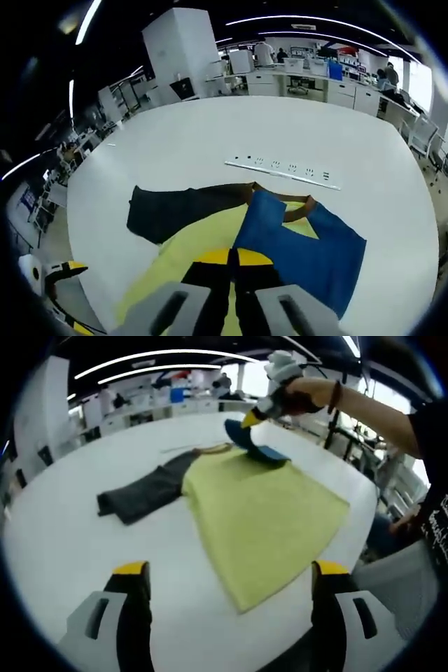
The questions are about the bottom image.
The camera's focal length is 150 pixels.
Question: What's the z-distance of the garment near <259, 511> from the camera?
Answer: approximately 10.5 in

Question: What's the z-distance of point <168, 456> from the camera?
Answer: approximately 16.3 in

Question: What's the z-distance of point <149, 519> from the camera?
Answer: approximately 9.3 in

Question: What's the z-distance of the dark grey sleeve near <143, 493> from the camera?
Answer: approximately 10.4 in

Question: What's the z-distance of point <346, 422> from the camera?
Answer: approximately 25.5 in

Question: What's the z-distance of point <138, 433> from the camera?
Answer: approximately 24.7 in

